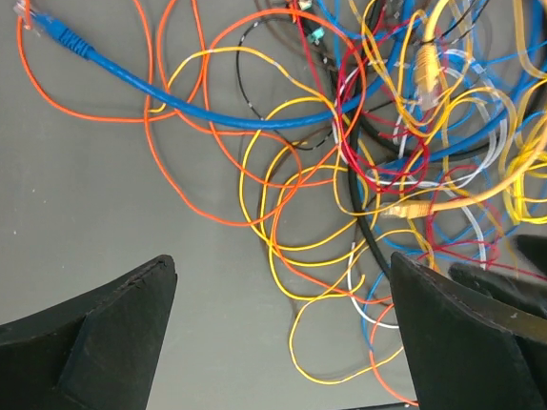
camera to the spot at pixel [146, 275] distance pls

The camera's distance to the spot at pixel [146, 275] comes out to 12.0 cm.

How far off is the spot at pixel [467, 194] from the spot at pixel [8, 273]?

The estimated distance from the spot at pixel [467, 194] to the spot at pixel [8, 273] is 35.1 cm.

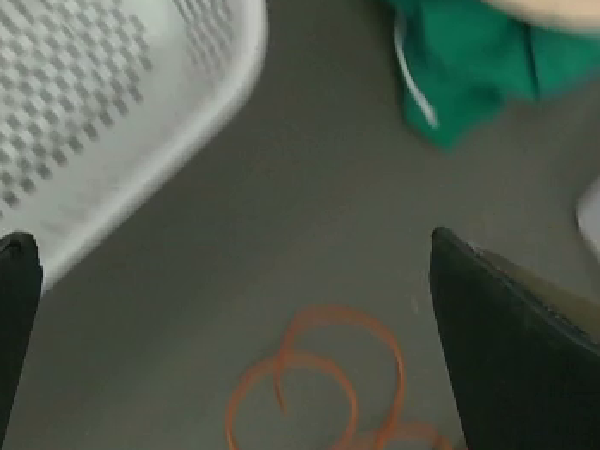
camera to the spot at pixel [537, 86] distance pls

The camera's distance to the spot at pixel [537, 86] comes out to 42.0 cm.

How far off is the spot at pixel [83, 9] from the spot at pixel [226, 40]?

The estimated distance from the spot at pixel [83, 9] to the spot at pixel [226, 40] is 10.1 cm.

